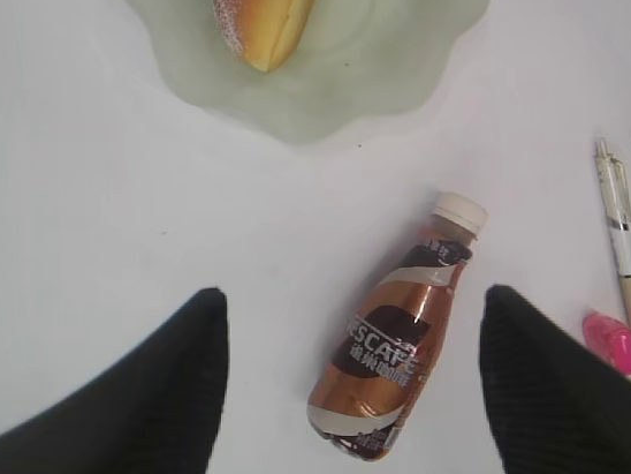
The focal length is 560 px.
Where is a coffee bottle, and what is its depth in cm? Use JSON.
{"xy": [364, 396], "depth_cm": 32.5}
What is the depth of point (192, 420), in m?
0.10
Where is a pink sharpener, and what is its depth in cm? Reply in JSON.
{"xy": [613, 341], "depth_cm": 36.1}
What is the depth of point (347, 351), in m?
0.34
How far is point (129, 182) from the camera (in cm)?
37.2
